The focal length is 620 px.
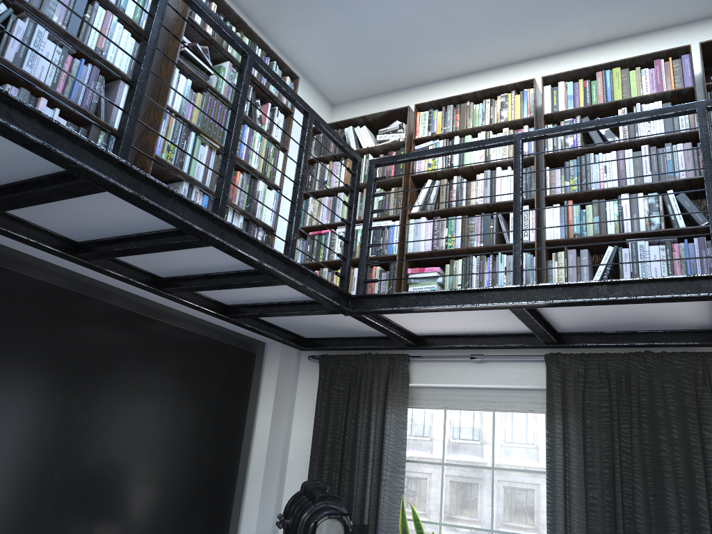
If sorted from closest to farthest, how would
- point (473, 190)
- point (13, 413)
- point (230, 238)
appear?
point (230, 238) → point (13, 413) → point (473, 190)

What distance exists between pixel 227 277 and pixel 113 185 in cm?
115

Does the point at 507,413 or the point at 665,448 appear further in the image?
the point at 507,413

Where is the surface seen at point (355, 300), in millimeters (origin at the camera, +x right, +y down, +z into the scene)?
(-2, 315, 3323)

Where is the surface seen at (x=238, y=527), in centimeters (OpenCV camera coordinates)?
(-75, 182, 394)

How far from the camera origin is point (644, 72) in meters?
3.70

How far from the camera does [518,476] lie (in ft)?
11.9

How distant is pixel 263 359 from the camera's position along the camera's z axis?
170 inches

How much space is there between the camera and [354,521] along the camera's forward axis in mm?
3747

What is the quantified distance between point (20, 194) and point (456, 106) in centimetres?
289

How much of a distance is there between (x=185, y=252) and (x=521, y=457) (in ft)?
7.52

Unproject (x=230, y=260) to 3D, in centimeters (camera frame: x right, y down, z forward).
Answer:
(-59, 9, 290)

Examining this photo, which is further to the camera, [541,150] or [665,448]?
[541,150]

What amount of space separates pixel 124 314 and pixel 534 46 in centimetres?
321

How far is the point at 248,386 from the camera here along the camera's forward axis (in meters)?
4.12

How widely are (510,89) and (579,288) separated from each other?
6.08ft

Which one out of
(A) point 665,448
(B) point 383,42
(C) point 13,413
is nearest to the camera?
(C) point 13,413

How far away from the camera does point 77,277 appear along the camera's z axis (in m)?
3.06

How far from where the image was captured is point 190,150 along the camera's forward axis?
129 inches

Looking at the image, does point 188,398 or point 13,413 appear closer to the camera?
point 13,413

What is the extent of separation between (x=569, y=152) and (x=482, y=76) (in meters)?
1.15

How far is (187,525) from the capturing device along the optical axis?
3538 millimetres

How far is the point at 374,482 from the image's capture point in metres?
3.73
